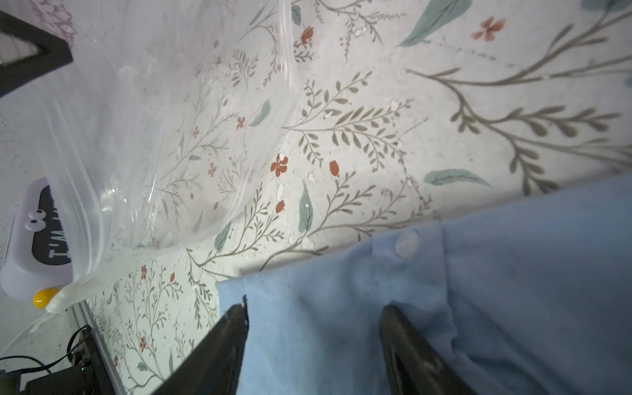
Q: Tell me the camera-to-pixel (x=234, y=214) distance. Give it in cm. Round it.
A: 19 cm
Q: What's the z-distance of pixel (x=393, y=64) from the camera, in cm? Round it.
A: 12 cm
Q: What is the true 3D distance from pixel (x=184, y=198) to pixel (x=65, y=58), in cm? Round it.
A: 14 cm
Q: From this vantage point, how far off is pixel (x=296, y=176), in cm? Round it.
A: 15 cm
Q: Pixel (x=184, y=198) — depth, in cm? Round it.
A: 25 cm
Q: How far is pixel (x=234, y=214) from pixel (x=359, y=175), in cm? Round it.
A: 12 cm
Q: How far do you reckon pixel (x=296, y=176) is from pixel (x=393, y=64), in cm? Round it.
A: 9 cm
